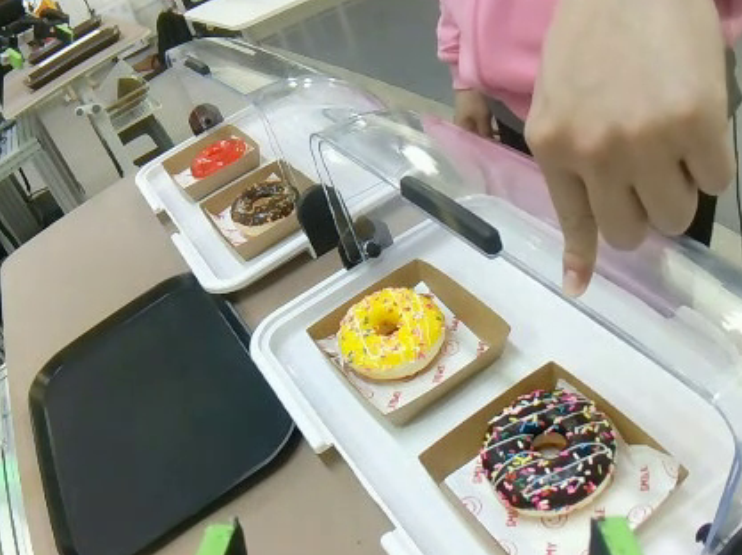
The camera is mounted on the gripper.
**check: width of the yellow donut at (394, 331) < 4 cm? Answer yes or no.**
No.

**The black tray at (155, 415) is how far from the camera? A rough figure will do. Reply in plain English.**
The black tray at (155, 415) has a depth from the camera of 61 cm.

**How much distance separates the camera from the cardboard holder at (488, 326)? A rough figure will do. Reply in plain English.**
Along the camera's viewing axis, the cardboard holder at (488, 326) is 54 cm out.

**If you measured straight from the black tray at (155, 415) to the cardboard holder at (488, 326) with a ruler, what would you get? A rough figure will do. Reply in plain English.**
As the crow flies, the black tray at (155, 415) to the cardboard holder at (488, 326) is 34 cm.

